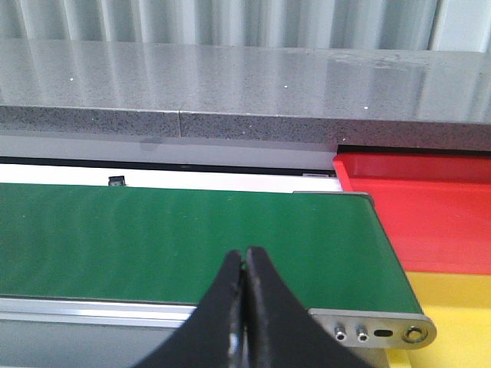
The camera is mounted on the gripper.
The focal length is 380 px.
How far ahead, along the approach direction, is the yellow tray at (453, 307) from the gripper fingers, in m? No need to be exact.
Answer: 0.17 m
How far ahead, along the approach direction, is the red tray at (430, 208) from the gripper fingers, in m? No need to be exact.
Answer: 0.34 m
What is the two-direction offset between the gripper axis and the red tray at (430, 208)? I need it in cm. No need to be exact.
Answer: 23 cm right, 14 cm down
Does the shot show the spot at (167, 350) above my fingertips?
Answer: No
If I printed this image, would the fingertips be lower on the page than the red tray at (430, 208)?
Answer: Yes
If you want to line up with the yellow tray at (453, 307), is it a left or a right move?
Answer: Right
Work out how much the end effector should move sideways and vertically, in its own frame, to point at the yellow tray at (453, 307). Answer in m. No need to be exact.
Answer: 0.18 m right, 0.15 m down
